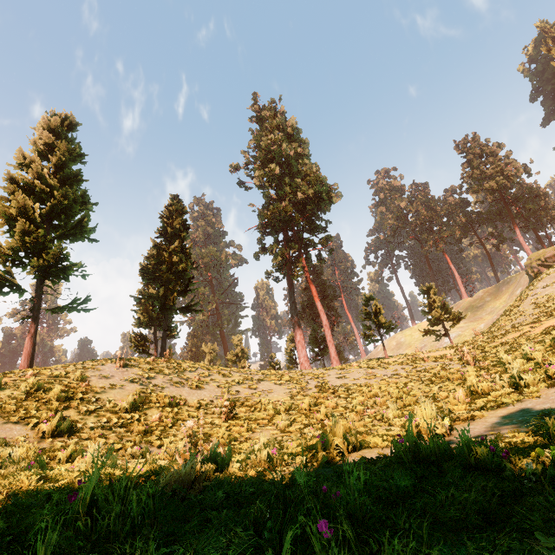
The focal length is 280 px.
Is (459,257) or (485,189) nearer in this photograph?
(485,189)

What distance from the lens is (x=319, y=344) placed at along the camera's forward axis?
37469 millimetres

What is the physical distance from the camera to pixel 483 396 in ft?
20.2

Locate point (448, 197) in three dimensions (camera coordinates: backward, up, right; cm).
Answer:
(-7075, 2045, 4367)

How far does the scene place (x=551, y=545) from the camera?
147 cm

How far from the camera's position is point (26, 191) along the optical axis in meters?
15.2

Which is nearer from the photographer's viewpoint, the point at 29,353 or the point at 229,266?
the point at 29,353

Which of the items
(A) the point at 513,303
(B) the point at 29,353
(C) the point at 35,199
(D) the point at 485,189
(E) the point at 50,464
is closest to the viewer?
(E) the point at 50,464

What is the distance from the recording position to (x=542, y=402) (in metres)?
4.62

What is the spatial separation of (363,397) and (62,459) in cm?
980

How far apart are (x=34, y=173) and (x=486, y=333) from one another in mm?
33199

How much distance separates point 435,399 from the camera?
28.5 ft

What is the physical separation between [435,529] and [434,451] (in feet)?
4.45

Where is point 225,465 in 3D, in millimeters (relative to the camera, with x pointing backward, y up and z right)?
(-3867, -2616, -731)

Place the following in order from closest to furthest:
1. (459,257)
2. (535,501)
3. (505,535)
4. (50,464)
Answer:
(505,535) < (535,501) < (50,464) < (459,257)

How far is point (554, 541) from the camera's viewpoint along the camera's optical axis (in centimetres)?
149

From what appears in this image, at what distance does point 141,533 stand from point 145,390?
36.9ft

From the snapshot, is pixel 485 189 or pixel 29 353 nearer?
pixel 29 353

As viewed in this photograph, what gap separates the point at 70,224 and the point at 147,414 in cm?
1176

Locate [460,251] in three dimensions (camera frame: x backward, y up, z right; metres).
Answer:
(-66.19, 6.10, 43.54)

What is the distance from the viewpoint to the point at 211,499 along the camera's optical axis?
7.69 feet

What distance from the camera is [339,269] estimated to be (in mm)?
78688

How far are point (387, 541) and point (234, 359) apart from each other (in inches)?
1495
